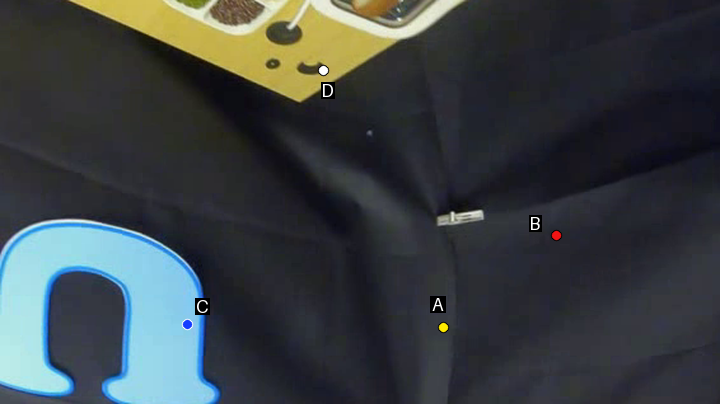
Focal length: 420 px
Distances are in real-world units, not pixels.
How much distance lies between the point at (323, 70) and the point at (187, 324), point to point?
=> 20.5 in
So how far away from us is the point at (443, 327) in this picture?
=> 32.9 in
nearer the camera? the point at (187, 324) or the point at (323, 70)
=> the point at (187, 324)
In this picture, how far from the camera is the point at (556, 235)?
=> 28.1 in
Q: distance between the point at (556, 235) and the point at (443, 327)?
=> 12.2 in
